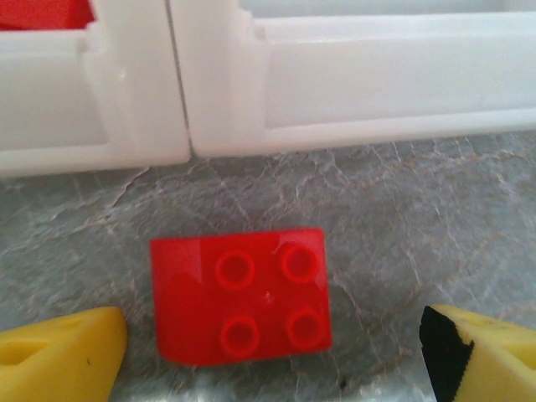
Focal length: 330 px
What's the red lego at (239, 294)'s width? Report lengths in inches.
1.2 in
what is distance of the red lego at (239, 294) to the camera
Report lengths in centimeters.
8.2 cm
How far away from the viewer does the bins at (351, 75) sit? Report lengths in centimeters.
6.5 cm
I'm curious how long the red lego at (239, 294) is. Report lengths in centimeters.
4.6 cm
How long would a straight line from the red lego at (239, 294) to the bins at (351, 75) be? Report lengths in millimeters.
56 mm
